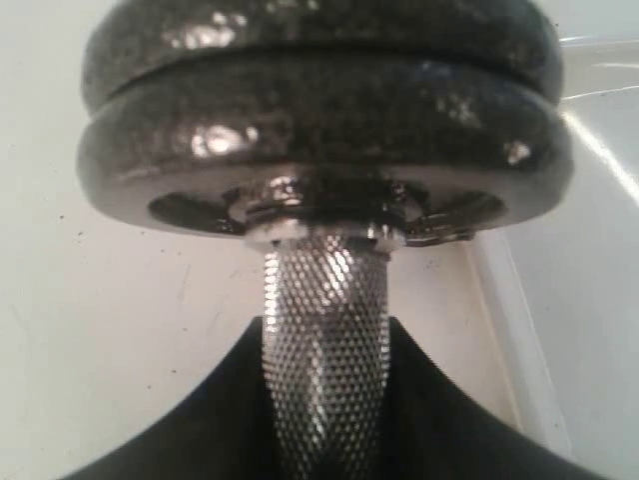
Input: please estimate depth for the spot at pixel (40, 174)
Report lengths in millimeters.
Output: Close to 180 millimeters.
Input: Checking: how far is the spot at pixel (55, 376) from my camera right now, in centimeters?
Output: Estimated at 15.9 centimeters.
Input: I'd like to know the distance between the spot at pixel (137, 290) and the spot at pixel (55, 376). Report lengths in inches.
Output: The distance is about 1.4 inches.
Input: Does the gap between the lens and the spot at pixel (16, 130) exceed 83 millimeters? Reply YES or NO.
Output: YES
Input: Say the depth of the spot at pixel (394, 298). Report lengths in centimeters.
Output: It's about 17.7 centimeters away.
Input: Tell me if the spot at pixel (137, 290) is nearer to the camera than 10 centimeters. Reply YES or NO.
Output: NO
